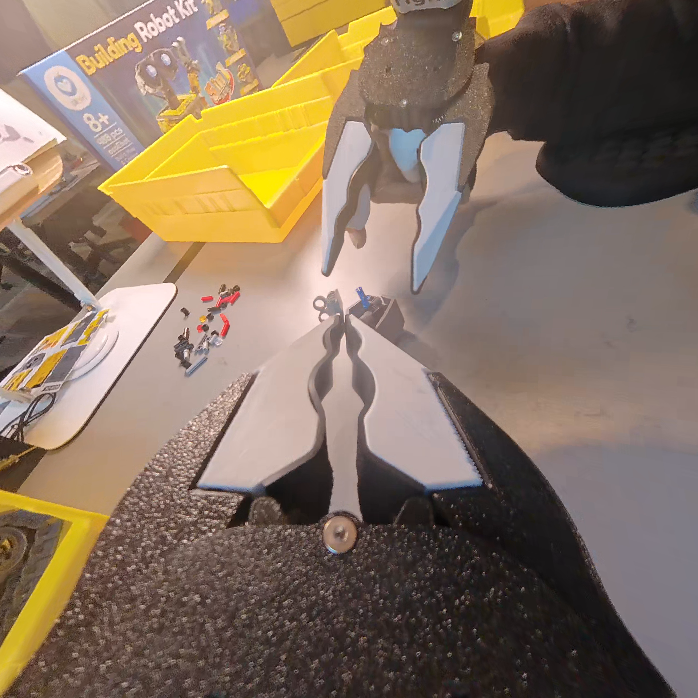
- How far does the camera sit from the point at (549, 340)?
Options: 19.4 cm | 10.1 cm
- 19.4 cm
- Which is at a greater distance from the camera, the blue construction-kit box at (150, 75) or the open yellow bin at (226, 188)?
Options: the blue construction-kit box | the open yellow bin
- the blue construction-kit box
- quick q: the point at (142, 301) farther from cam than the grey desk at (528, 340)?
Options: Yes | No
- Yes
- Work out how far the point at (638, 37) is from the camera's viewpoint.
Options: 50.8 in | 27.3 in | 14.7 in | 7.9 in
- 7.9 in
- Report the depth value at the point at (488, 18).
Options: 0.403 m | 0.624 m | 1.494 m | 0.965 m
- 0.403 m
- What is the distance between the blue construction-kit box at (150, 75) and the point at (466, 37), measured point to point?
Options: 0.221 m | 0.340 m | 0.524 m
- 0.524 m
